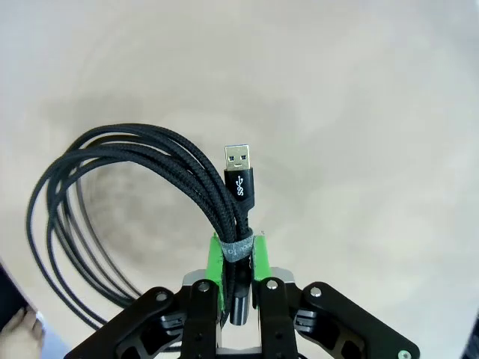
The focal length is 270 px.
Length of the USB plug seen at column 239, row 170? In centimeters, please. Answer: Best guess, 3 cm.
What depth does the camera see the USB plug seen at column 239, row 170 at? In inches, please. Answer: It's 5 in away.
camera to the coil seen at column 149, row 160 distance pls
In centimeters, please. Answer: 12 cm or so.
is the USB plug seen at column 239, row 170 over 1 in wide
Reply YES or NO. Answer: NO
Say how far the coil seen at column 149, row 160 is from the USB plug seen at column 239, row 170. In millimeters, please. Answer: Around 43 mm.
